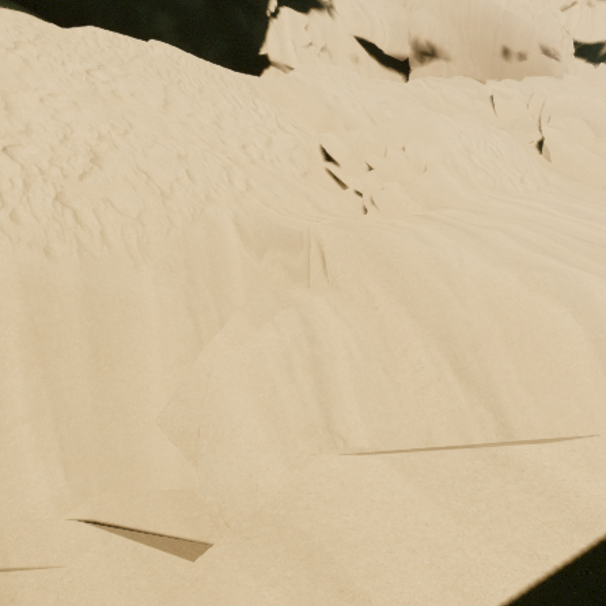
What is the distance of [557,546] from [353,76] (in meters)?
17.7

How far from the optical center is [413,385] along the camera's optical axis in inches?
188

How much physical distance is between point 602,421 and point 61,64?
11614 mm

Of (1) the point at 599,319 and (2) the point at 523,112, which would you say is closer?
(1) the point at 599,319

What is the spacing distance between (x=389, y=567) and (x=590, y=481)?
1.29 metres

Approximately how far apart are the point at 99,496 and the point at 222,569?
1864 mm

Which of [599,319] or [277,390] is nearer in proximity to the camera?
[277,390]

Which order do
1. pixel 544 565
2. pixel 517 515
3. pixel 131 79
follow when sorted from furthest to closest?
pixel 131 79 → pixel 517 515 → pixel 544 565

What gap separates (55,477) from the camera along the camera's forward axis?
515cm

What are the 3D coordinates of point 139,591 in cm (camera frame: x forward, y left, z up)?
(281, 113, -199)

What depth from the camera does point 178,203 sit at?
6.92 m

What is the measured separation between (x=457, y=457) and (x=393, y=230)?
340 cm

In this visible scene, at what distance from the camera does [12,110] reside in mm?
7020

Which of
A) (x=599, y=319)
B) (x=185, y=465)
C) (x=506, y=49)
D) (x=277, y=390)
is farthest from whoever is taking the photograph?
(x=506, y=49)

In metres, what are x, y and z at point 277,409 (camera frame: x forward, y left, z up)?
(4.03, 0.25, -1.01)

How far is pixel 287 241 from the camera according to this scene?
677 centimetres

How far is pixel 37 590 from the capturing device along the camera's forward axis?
2.90 metres

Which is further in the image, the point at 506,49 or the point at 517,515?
the point at 506,49

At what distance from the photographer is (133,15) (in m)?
16.2

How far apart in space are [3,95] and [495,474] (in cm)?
890

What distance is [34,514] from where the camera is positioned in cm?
494

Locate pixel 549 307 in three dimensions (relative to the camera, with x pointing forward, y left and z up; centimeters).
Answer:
(510, -276, -7)

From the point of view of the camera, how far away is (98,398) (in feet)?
18.3
